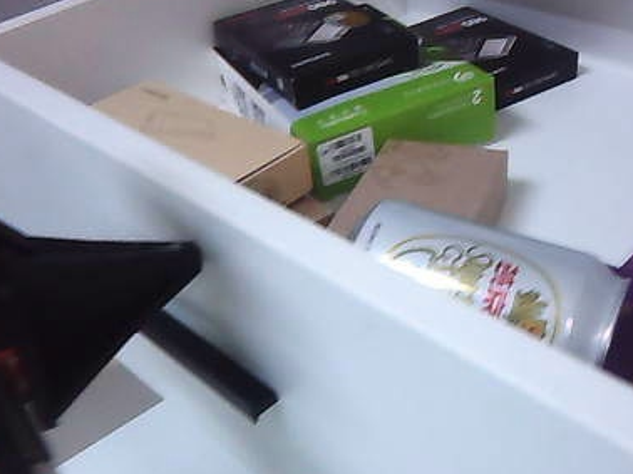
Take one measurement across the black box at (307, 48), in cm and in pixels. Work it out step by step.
Actual size ~ 11.5 cm
Edges: (243, 69), (396, 21)
Apparent size = sqrt((396 - 243)**2 + (69 - 21)**2) = 160 px
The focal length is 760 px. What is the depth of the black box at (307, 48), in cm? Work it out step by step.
Distance from the camera = focal length * actual size / apparent size = 760 * 11.5 / 160 = 54.6 cm
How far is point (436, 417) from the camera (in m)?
0.24
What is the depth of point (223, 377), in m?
0.34
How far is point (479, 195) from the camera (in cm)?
44.8
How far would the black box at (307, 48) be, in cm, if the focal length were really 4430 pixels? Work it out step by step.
Distance from the camera = focal length * actual size / apparent size = 4430 * 11.5 / 160 = 318.4 cm
